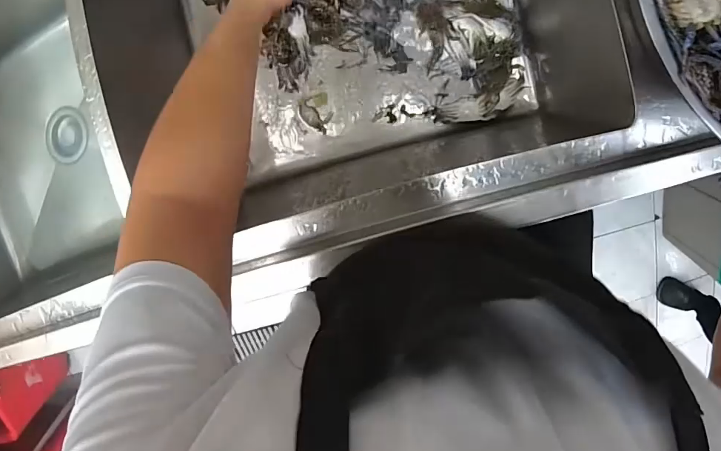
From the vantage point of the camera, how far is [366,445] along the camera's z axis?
175 millimetres

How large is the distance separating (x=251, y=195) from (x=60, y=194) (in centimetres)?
41.6

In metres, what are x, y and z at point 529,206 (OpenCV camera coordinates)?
(0.184, -0.022, 0.476)

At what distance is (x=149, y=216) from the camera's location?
0.954 ft

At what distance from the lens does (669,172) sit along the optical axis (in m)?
0.447

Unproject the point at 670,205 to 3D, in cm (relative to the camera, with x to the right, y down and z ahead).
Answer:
(102.9, -8.3, 127.1)

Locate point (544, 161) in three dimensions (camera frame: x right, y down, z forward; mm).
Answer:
(206, -74, 483)

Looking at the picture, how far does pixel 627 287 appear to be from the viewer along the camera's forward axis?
1454mm

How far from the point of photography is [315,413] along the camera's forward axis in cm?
18.8

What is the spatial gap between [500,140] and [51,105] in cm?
89.5

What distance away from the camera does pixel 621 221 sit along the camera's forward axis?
1.340 m

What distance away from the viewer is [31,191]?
784mm

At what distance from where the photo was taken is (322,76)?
2.643 feet

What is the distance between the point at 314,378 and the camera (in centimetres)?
21.1
